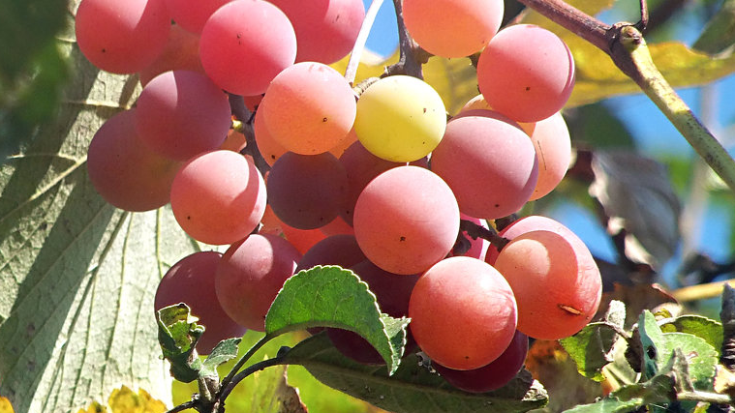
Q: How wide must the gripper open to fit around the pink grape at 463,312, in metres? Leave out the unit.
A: 0.019
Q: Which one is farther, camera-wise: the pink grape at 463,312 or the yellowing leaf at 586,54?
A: yellowing leaf
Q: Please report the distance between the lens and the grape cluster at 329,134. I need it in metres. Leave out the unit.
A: 0.254
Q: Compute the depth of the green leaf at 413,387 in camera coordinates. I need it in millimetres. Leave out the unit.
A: 256
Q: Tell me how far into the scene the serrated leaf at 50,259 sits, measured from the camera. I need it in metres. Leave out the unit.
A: 0.296
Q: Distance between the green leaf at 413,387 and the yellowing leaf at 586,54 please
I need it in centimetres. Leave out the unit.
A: 10.7
